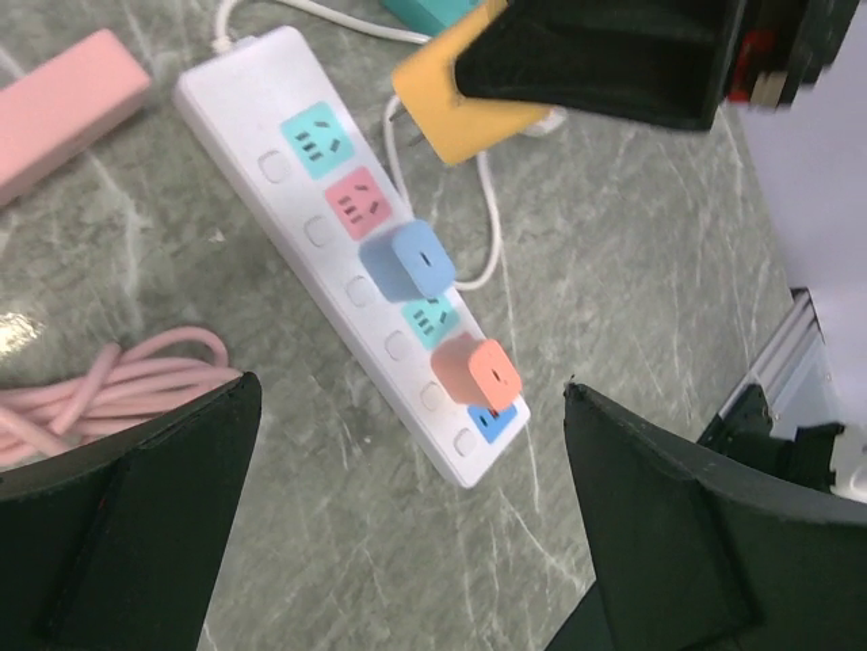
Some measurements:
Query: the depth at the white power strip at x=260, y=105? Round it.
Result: 28 cm
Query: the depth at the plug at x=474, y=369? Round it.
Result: 31 cm
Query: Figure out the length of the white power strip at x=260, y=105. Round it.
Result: 30 cm
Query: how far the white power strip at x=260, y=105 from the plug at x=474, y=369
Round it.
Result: 19 cm
